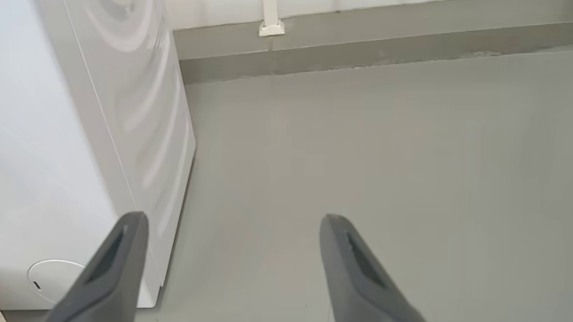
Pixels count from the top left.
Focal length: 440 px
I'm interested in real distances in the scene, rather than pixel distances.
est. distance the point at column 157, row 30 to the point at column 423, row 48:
27.9 in
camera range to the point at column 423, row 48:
44.4 in
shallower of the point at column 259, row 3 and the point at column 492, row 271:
The point at column 492, row 271
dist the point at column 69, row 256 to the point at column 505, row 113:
33.0 in
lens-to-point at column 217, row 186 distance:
31.9 in
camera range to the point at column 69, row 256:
20.0 in
